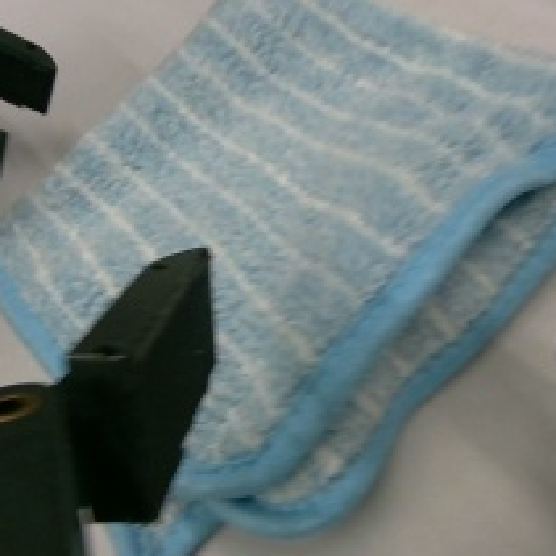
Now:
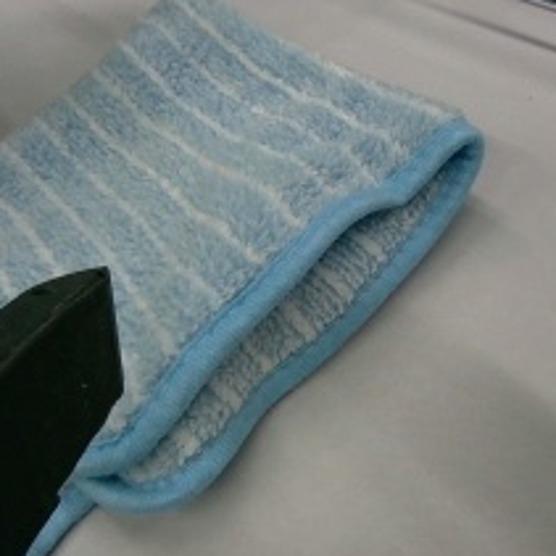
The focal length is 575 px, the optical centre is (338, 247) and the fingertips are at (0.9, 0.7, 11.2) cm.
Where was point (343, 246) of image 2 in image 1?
[486, 232]
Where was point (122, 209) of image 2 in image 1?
[225, 199]
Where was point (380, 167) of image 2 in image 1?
[523, 141]
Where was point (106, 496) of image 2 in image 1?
[241, 519]
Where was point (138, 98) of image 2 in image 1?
[229, 78]
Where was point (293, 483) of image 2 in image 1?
[447, 503]
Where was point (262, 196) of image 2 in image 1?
[392, 179]
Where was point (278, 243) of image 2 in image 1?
[419, 232]
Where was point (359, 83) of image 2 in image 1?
[483, 47]
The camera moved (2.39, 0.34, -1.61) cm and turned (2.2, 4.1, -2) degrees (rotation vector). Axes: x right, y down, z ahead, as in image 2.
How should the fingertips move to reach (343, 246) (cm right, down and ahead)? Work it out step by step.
In image 1: (486, 232)
Lens distortion: small
With the camera's turn undone = (486, 232) rotated by (-2.2, -4.1, 2) degrees = (443, 259)
Parallax in x = 443 - 343 = 100 px
Pixels from centre = 443 - 338 = 105 px
Depth = (focal length * move right - pixels from centre * move ahead) / parallax = (575 * 2.39 - 105 * (-1.61)) / 100 = (1374.25 - (-169.05)) / 100 = 1543.3 / 100 = 15.4 cm
Right of the camera = (x - centre x) * depth / focal length = (343 - 338) * 15.4 / 575 = 0.1 cm
Down from the camera = (y - centre y) * depth / focal length = (246 - 247) * 15.4 / 575 = 0.0 cm
From the fingertips = (right, down, depth) - fingertips = (0.1, 0.0, 15.4) - (0.9, 0.7, 11.2) = (-0.8, -0.7, 4.2) cm
Would the fingertips close on that exact spot? no
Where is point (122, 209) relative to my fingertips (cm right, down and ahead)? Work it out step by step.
In image 1: (225, 199)
Lens distortion: small
With the camera's turn undone = (225, 199) rotated by (-2.2, -4.1, 2) degrees = (183, 216)
Parallax in x = 183 - 122 = 61 px
Pixels from centre = 183 - 338 = -155 px
Depth = (focal length * move right - pixels from centre * move ahead) / parallax = (575 * 2.39 - (-155) * (-1.61)) / 61 = (1374.25 - 249.55) / 61 = 1124.7 / 61 = 18.4 cm
Right of the camera = (x - centre x) * depth / focal length = (122 - 338) * 18.4 / 575 = -6.9 cm
Down from the camera = (y - centre y) * depth / focal length = (209 - 247) * 18.4 / 575 = -1.2 cm
From the fingertips = (right, down, depth) - fingertips = (-6.9, -1.2, 18.4) - (0.9, 0.7, 11.2) = (-7.8, -1.9, 7.2) cm
Would the fingertips close on that exact spot? no
